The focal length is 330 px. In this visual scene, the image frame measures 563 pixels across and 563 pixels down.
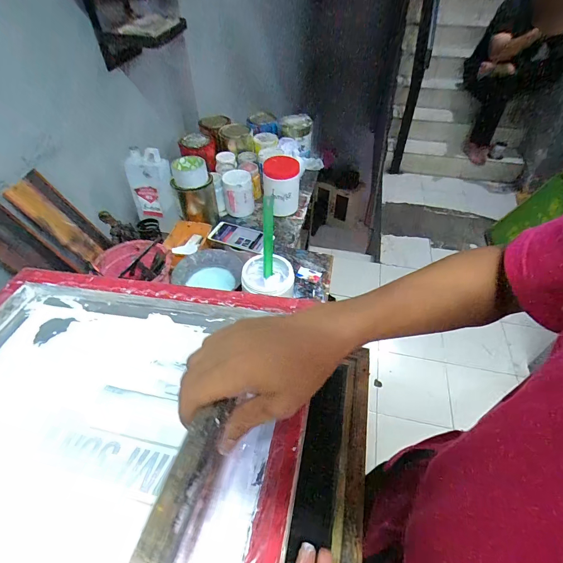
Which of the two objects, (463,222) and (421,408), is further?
(463,222)

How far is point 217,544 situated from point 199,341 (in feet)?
0.757

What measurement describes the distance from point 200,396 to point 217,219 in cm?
79.1

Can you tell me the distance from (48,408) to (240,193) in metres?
0.681

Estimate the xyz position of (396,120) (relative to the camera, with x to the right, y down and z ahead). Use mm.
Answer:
(809, -1140, 2329)

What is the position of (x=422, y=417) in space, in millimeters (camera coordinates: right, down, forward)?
(668, 644, 1563)

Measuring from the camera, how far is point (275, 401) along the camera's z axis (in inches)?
9.59

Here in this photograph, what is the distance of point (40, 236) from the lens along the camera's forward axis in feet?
2.176

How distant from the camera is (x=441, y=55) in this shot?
6.699ft

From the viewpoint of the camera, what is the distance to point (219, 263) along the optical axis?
2.526 ft

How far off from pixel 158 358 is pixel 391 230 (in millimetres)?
2641

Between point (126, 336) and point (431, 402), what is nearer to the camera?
point (126, 336)

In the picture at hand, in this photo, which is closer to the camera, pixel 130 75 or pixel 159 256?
pixel 159 256

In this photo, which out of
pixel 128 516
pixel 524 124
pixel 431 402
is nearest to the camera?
pixel 128 516

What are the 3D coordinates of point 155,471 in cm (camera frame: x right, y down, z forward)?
(-13.4, 20.2, 35.1)

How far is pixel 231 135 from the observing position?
1.046 meters

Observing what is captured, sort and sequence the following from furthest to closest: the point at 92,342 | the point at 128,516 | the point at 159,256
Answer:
the point at 159,256, the point at 92,342, the point at 128,516

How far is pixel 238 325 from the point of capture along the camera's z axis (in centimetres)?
27.4

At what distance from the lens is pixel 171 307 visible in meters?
0.494

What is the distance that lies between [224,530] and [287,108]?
112.9 centimetres

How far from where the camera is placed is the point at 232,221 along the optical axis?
3.264 ft

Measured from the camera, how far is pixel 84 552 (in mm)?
310

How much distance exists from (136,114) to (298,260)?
818 mm
